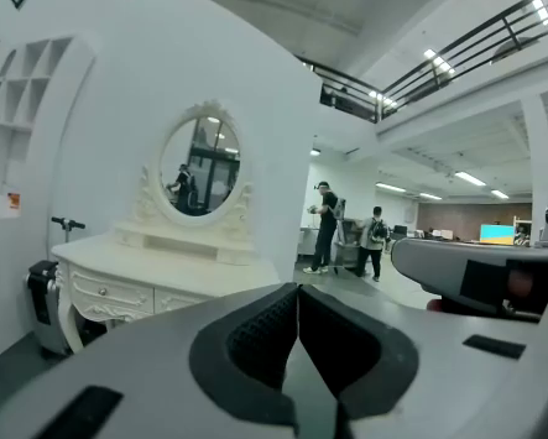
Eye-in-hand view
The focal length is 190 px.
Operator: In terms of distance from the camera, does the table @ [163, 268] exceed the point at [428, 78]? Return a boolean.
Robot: false
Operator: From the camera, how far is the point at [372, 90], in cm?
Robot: Its depth is about 278.2 cm.
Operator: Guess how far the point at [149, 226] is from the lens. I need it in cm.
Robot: I'd say 93.1 cm.
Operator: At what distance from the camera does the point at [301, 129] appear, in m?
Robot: It's about 1.083 m away.
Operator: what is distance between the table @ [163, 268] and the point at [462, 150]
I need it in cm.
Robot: They're about 447.4 cm apart.
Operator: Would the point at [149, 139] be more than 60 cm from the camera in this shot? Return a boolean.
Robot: true
